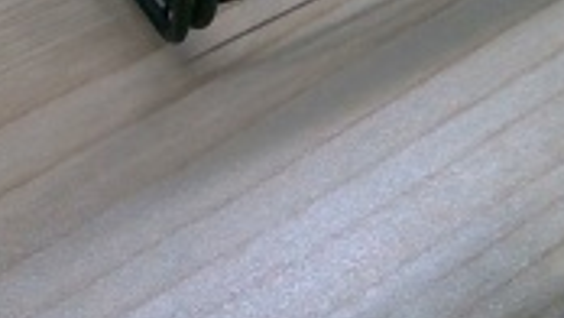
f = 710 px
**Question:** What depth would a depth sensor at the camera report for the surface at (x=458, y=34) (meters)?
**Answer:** roughly 0.13 metres

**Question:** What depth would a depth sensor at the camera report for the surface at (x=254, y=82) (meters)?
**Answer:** roughly 0.12 metres

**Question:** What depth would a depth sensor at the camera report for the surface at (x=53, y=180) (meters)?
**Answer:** roughly 0.11 metres

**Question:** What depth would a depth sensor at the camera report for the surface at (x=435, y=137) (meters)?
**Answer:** roughly 0.12 metres

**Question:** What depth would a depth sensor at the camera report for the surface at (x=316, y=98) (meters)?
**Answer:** roughly 0.12 metres

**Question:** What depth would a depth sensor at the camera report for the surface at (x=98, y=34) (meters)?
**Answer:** roughly 0.12 metres

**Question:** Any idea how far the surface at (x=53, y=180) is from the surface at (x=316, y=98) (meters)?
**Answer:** roughly 0.05 metres

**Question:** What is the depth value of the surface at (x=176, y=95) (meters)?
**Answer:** roughly 0.12 metres

